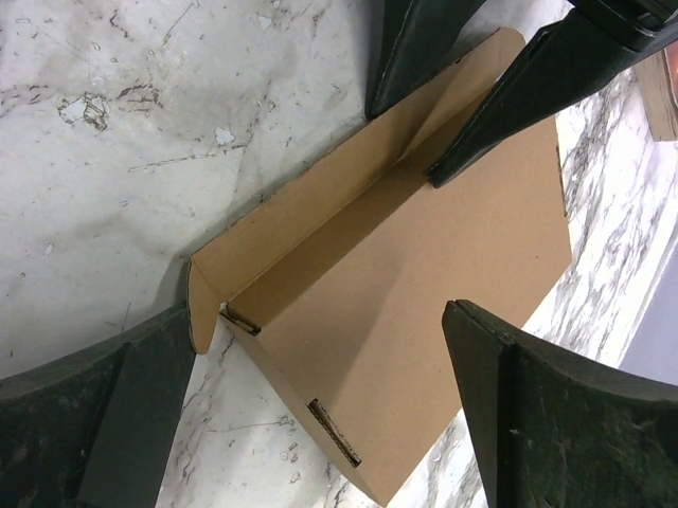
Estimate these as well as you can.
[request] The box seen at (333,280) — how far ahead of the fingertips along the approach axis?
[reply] 1.0 cm
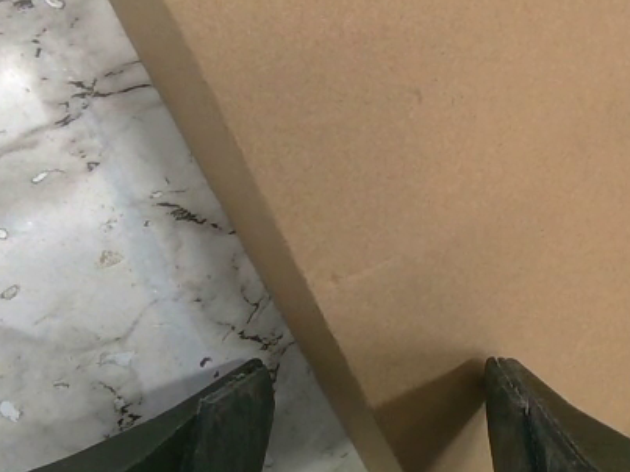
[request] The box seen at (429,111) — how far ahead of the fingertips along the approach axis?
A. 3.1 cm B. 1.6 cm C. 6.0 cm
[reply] A
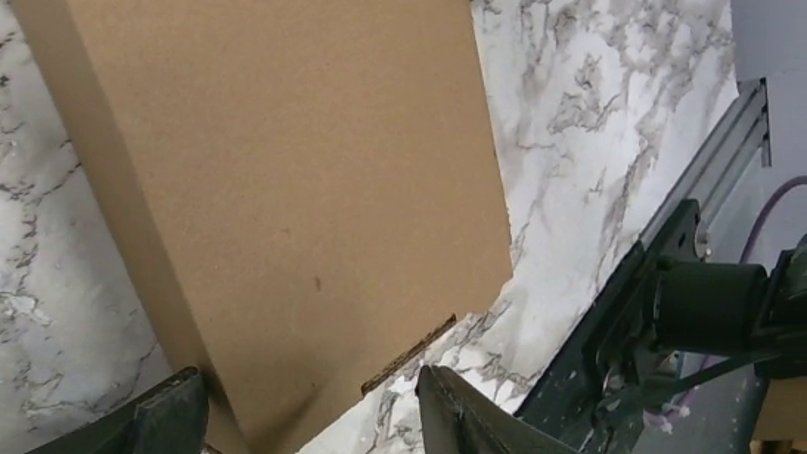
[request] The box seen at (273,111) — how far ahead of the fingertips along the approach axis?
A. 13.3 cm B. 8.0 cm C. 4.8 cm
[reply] C
